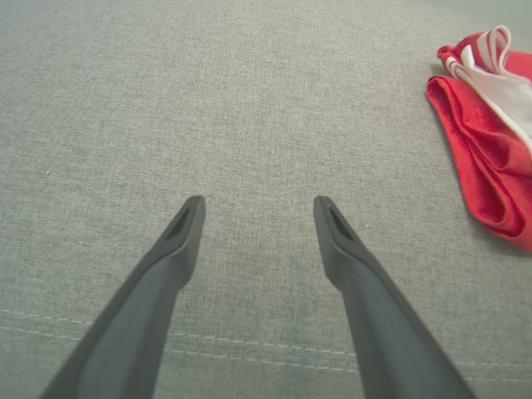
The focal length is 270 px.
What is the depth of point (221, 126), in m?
0.165
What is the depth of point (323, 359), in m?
0.113
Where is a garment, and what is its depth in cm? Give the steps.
Location: (499, 180)
Endpoints: (473, 215), (531, 155)
Apparent size = sqrt((531 - 473)^2 + (215 - 155)^2) = 83 px
Physical size ≈ 4.5 cm
Distance from the camera = focal length * physical size / apparent size = 270 * 4.5 / 83 = 14.6 cm
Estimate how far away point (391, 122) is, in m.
0.180
